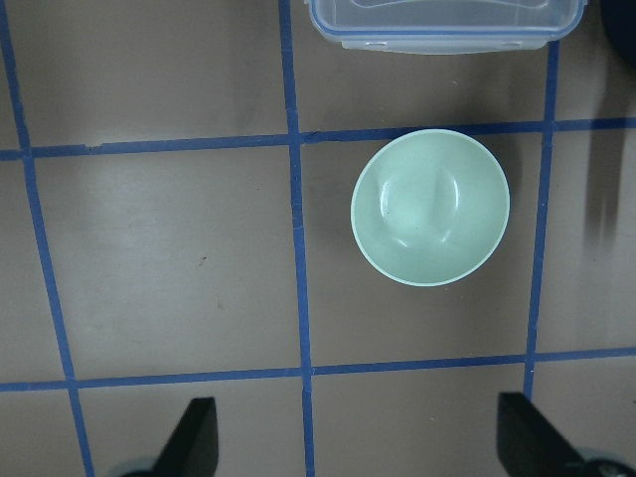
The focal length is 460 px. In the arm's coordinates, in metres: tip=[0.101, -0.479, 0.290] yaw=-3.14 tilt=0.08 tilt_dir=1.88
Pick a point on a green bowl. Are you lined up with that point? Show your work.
Green bowl: at (431, 199)
Spot straight below the gripper: (325, 241)
Error right in the picture ~ 0.102 m
Error up in the picture ~ 0.040 m
Picture right, in the arm's axes = (cos(yaw), sin(yaw)) = (cos(-3.14), sin(-3.14)) = (-1.000, -0.002)
Picture up, in the arm's axes = (-sin(yaw), cos(yaw)) = (0.002, -1.000)
Move = error right * picture right + error up * picture up = 0.102 * (-1.000, -0.002) + 0.040 * (0.002, -1.000) = (-0.102, -0.040) m
New position = tip + move = (0.101, -0.479) + (-0.102, -0.040) = (-0.001, -0.519) m
Distance to move = sqrt((-0.102)**2 + (-0.040)**2) = 0.110 m
Lined up (within 0.02 m)? 0.110 >= 0.02, so no
